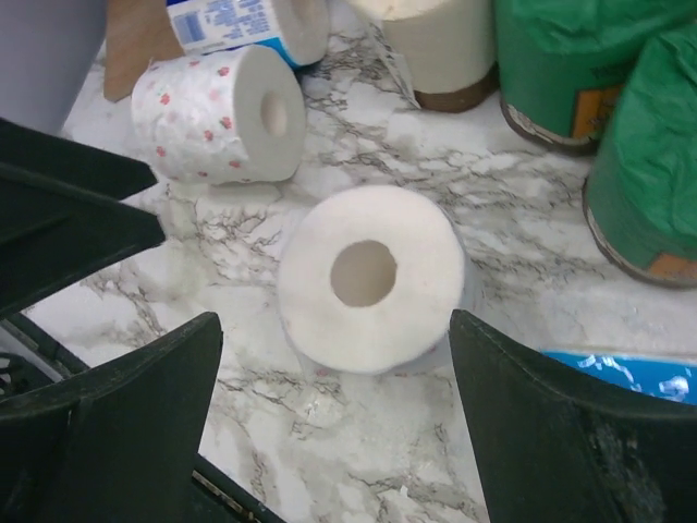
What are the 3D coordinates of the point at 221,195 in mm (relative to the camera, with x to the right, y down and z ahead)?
(-136, -71, 447)

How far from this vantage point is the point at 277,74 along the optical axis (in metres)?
0.370

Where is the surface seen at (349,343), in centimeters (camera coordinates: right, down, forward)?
(-0.1, 4.3, 23.1)

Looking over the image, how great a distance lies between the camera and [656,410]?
0.061 meters

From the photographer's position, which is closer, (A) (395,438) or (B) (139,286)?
(A) (395,438)

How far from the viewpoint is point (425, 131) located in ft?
1.213

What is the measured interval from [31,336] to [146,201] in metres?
0.228

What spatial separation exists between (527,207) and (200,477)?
14.29 inches

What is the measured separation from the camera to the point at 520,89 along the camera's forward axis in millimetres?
284

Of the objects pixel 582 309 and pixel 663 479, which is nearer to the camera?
pixel 663 479

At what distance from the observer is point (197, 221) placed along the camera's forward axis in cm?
45.2

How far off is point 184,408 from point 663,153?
0.714 ft

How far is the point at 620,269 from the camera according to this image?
28.8cm

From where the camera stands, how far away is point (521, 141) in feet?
1.100

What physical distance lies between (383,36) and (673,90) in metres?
0.177

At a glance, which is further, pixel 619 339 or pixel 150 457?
pixel 619 339

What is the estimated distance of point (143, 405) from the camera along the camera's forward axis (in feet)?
0.302

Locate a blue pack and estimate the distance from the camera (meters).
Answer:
(234, 21), 0.363 meters
